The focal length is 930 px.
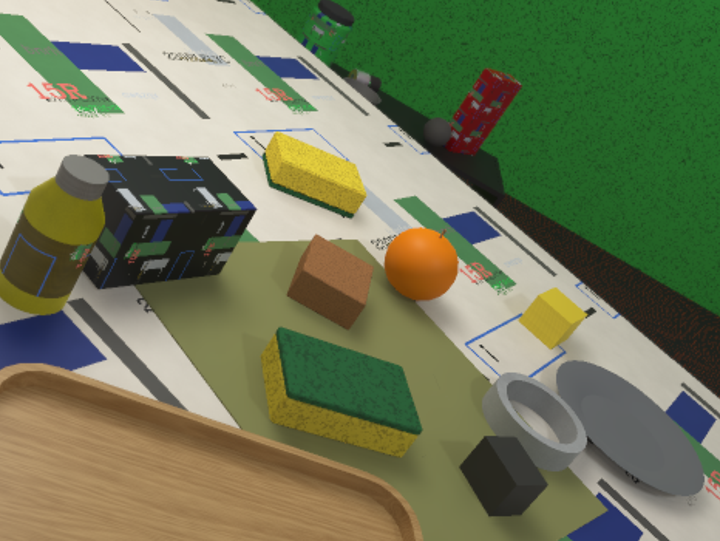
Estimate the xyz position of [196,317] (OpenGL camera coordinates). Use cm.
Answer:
(-12.3, -3.6, -70.2)

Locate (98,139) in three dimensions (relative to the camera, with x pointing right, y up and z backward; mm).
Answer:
(-235, 117, -838)

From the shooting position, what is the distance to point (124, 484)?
53.3 cm

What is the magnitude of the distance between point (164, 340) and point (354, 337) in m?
0.192

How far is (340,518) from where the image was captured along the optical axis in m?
0.605

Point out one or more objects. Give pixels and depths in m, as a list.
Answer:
- block (502, 476): 0.693 m
- plate (631, 428): 0.938 m
- bottle (53, 238): 0.582 m

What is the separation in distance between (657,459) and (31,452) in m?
0.627

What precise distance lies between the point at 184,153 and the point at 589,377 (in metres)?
0.471

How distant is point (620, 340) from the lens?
1122 millimetres

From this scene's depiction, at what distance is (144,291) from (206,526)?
8.47 inches

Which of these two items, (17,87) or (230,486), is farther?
(17,87)

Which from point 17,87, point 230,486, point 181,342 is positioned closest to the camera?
point 230,486

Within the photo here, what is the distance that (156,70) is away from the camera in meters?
1.027

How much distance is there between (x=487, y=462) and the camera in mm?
706

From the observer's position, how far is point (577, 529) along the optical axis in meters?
0.749

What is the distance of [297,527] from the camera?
22.75 inches

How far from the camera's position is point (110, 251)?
0.653 m
